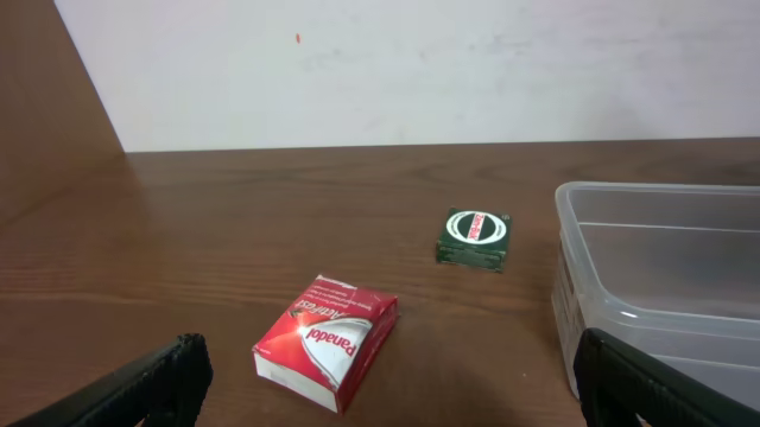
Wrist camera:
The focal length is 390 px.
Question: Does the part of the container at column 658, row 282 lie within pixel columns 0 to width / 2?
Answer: No

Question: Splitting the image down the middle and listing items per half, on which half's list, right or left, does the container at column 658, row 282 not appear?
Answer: Left

